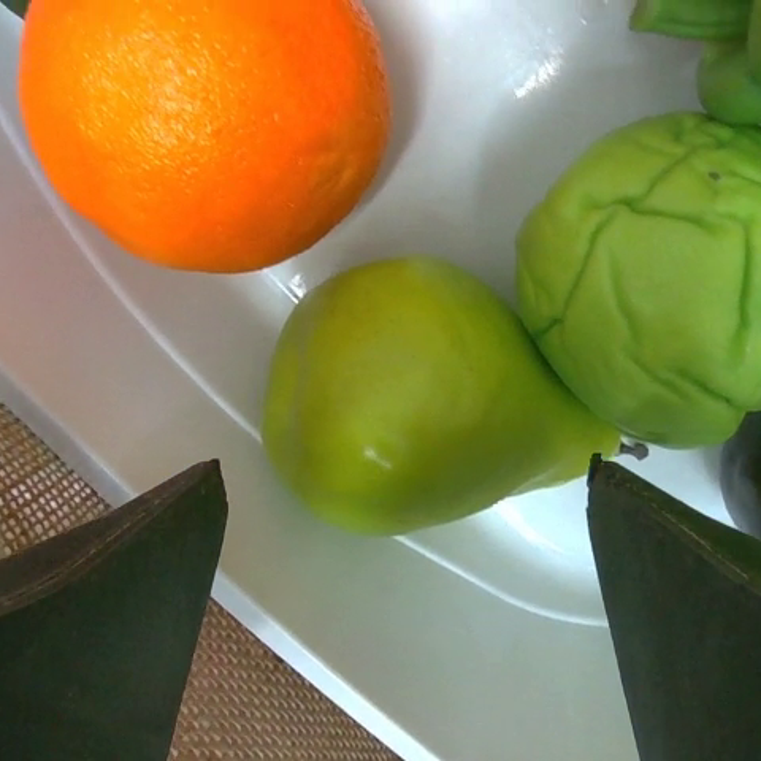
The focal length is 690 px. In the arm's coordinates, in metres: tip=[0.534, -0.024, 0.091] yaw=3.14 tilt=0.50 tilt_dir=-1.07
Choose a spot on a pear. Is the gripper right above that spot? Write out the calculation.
Pear: at (365, 422)
Spot straight below the gripper: (405, 474)
Gap right in the image ≈ -0.009 m
Gap up in the image ≈ 0.012 m
Image right, in the arm's axes = (cos(yaw), sin(yaw)) = (cos(3.14), sin(3.14)) = (-1.000, 0.002)
Image up, in the arm's axes = (-sin(yaw), cos(yaw)) = (-0.002, -1.000)
Move = gap right * image right + gap up * image up = -0.009 * (-1.000, 0.002) + 0.012 * (-0.002, -1.000) = (0.009, -0.012) m
Target = tip + move = (0.534, -0.024) + (0.009, -0.012) = (0.543, -0.036) m
Distance to move = sqrt(0.009^2 + (-0.012)^2) = 0.015 m
Lined up (within 0.02 m)? 0.015 < 0.02, so yes
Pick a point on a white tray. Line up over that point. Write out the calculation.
White tray: at (137, 347)
Spot straight below the gripper: (405, 474)
Gap right in the image ≈ -0.076 m
Gap up in the image ≈ 0.016 m
Image right, in the arm's axes = (cos(yaw), sin(yaw)) = (cos(3.14), sin(3.14)) = (-1.000, 0.002)
Image up, in the arm's axes = (-sin(yaw), cos(yaw)) = (-0.002, -1.000)
Move = gap right * image right + gap up * image up = -0.076 * (-1.000, 0.002) + 0.016 * (-0.002, -1.000) = (0.076, -0.016) m
Target = tip + move = (0.534, -0.024) + (0.076, -0.016) = (0.610, -0.040) m
Distance to move = sqrt(0.076^2 + (-0.016)^2) = 0.078 m
Lined up already (within 0.02 m)? 0.078 >= 0.02, so no
